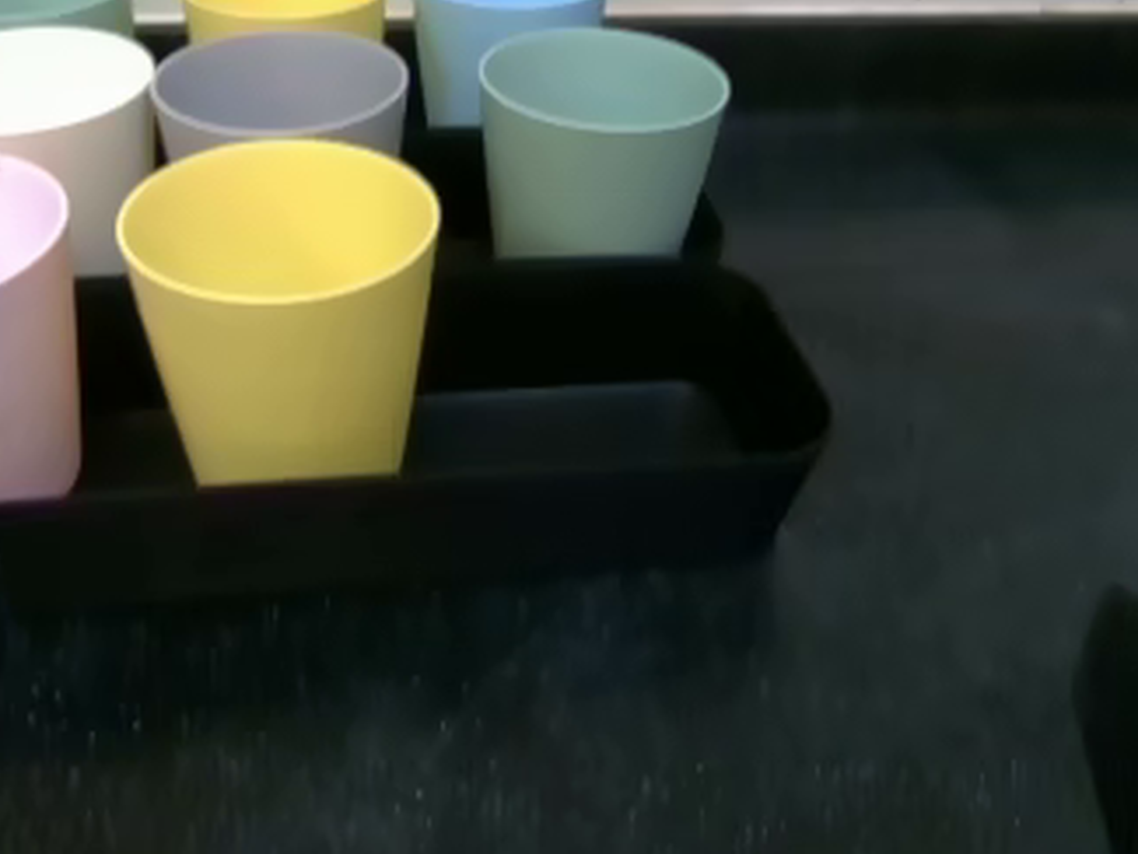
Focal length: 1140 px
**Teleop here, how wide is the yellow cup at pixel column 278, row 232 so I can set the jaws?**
roughly 0.062m

